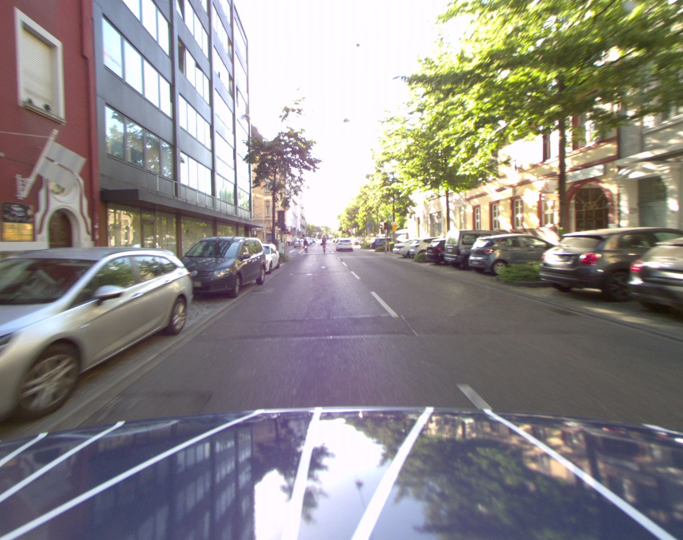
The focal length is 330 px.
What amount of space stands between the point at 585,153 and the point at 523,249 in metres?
7.38

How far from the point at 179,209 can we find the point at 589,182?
60.7 feet

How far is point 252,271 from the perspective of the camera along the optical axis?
10.4 metres

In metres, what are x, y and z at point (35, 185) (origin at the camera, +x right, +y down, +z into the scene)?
(-7.88, -2.17, 7.75)

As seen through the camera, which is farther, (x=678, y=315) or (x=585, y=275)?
(x=585, y=275)

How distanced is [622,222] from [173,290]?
55.7 ft

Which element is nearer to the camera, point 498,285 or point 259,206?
point 498,285

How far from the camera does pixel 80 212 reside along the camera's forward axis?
931cm

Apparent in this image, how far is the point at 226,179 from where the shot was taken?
24634 mm

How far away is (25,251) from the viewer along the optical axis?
754 centimetres

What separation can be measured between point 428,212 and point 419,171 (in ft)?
74.6

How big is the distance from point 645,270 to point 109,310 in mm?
8532

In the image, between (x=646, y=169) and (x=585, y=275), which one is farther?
(x=646, y=169)

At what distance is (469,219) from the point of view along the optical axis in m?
28.4

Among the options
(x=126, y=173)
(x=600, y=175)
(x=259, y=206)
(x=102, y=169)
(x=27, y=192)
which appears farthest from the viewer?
(x=259, y=206)

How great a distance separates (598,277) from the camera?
7494 mm

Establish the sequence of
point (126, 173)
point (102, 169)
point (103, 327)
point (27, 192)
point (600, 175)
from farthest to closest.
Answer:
1. point (600, 175)
2. point (126, 173)
3. point (102, 169)
4. point (27, 192)
5. point (103, 327)

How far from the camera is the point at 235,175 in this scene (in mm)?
27602

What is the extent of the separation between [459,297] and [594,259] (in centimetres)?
317

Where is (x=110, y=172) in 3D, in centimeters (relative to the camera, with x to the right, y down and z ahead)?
(-825, -346, 1088)

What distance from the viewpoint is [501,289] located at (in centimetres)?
1089

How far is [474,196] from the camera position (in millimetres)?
27254

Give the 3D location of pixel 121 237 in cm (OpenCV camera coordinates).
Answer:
(-820, -122, 1158)
